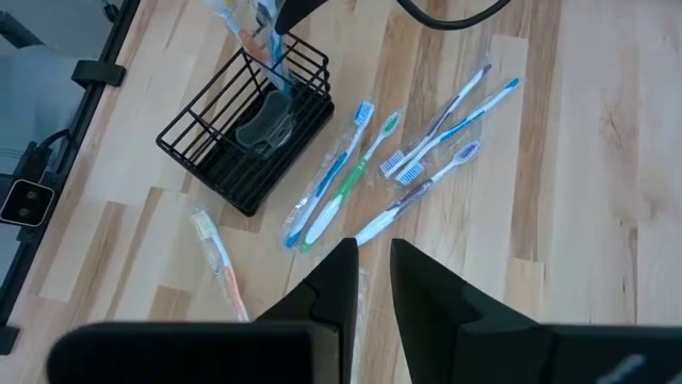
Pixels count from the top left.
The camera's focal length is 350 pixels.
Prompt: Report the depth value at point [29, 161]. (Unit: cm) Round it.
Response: Looks like 36cm.

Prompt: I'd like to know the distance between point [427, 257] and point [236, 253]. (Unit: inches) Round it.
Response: Around 12in, point to point.

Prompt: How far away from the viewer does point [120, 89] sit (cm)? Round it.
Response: Estimated at 42cm.

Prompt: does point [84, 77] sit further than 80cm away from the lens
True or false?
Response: false

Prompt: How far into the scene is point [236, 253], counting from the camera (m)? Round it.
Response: Estimated at 0.37m.

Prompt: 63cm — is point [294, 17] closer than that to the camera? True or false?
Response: true

